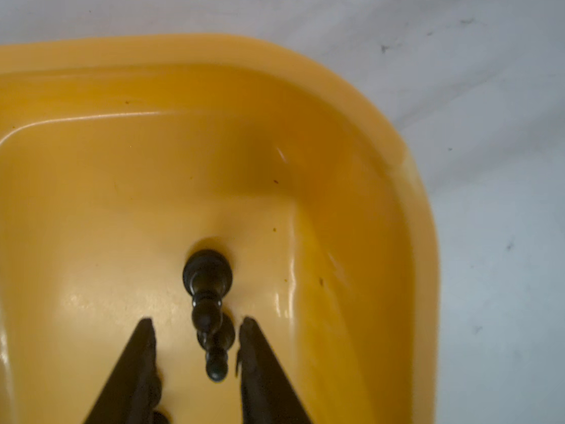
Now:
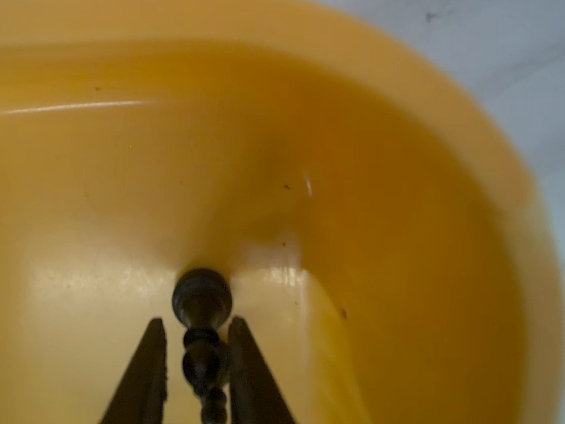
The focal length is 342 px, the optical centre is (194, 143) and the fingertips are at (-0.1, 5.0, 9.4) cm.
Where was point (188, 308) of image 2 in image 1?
[195, 278]
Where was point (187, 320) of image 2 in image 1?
[194, 288]
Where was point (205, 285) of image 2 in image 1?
[209, 261]
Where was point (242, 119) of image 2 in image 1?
[239, 126]
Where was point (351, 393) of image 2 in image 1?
[329, 350]
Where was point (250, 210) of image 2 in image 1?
[246, 201]
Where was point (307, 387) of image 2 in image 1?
[296, 354]
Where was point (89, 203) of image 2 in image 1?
[117, 194]
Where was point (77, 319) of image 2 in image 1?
[104, 293]
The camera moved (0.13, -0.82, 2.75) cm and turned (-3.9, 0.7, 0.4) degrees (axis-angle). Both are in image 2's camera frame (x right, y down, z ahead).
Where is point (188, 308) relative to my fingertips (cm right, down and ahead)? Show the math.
Same point in image 1: (195, 278)
Lens distortion: small
Corrected for the turn = (195, 278) rotated by (3.9, -0.7, -0.4) degrees = (192, 252)
Parallax in y = 252 - 308 = -56 px
Pixels from centre = 252 - 143 = 109 px
Depth = (focal length * move down - pixels from centre * move ahead) / parallax = (342 * (-0.82) - 109 * 2.75) / (-56) = (-280.44 - 299.75) / (-56) = -580.19 / (-56) = 10.4 cm
Right of the camera ≈ -0.2 cm
Down from the camera ≈ 4.7 cm
Offset = (right, down, depth) - fingertips = (-0.2, 4.7, 10.4) - (-0.1, 5.0, 9.4) = (-0.1, -0.3, 1.0) cm
Is that point where the fingertips would close? maybe
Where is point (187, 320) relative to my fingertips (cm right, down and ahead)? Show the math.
Same point in image 1: (194, 288)
Lens distortion: small
Corrected for the turn = (194, 288) rotated by (3.9, -0.7, -0.4) degrees = (191, 261)
Parallax in y = 261 - 320 = -59 px
Pixels from centre = 261 - 143 = 118 px
Depth = (focal length * move down - pixels from centre * move ahead) / parallax = (342 * (-0.82) - 118 * 2.75) / (-59) = (-280.44 - 324.5) / (-59) = -604.94 / (-59) = 10.3 cm
Right of the camera ≈ -0.2 cm
Down from the camera ≈ 5.0 cm
Offset = (right, down, depth) - fingertips = (-0.2, 5.0, 10.3) - (-0.1, 5.0, 9.4) = (-0.1, 0.0, 0.9) cm
Is that point where the fingertips would close? maybe
